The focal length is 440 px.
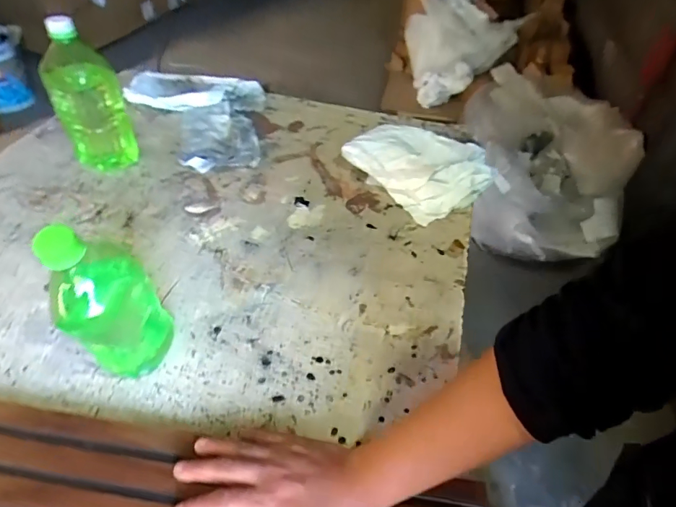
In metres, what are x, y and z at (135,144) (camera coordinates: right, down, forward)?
(-0.344, -0.184, 0.740)

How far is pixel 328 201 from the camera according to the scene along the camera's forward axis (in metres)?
0.695

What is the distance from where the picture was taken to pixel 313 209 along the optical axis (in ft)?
2.228

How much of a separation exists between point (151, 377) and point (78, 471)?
0.107 m

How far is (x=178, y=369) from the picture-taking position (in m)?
0.476

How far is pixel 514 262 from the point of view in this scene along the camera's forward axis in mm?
1764

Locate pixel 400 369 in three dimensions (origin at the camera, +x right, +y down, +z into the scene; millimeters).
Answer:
(71, 131, 492)

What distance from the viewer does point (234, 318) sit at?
1.726ft

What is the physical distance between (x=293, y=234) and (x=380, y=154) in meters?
0.217

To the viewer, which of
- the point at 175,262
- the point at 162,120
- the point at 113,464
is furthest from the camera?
the point at 162,120

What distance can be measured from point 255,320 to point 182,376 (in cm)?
10.2

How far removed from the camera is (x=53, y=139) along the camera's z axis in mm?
781

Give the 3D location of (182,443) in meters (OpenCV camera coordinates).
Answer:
(-0.146, 0.178, 0.408)

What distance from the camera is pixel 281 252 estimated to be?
23.82 inches

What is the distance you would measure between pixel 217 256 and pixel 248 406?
0.222m

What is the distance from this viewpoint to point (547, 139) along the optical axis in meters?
2.358

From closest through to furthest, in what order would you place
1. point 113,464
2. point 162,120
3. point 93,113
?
point 113,464, point 93,113, point 162,120

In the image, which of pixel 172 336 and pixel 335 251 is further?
pixel 335 251

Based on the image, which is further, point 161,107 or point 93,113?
point 161,107

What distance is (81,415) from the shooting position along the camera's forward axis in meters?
0.424

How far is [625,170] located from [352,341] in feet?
7.452

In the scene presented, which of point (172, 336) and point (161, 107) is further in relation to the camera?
point (161, 107)

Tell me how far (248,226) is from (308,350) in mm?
230
